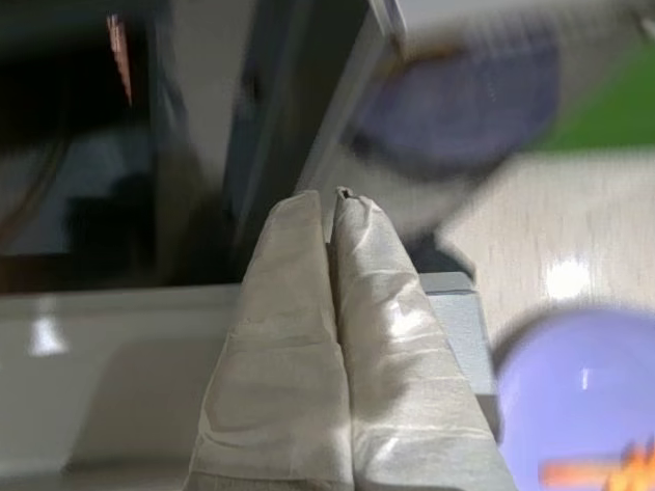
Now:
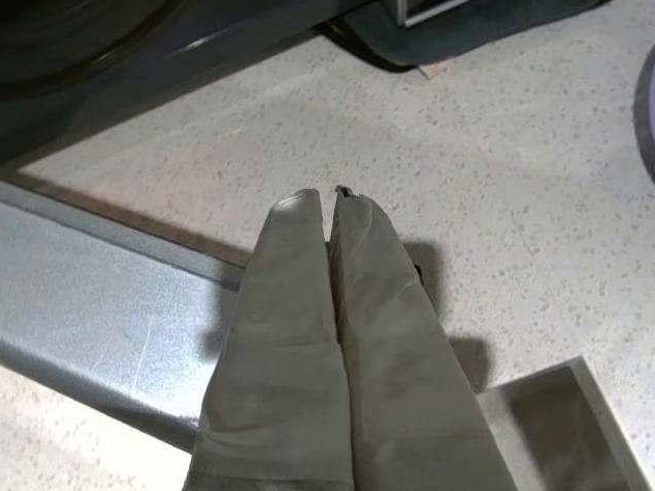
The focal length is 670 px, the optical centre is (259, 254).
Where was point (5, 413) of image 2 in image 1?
out of view
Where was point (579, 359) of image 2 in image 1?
out of view
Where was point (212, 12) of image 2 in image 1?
[33, 266]
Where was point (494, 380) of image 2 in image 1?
out of view
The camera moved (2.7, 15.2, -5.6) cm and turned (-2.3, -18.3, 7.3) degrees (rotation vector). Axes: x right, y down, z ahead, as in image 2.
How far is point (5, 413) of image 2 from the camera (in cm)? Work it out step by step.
Match in image 1: out of view, so can't triangulate
Estimated depth ≈ 42.9 cm
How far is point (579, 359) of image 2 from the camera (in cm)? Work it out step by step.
Match in image 1: out of view, so can't triangulate
Estimated depth ≈ 37.0 cm
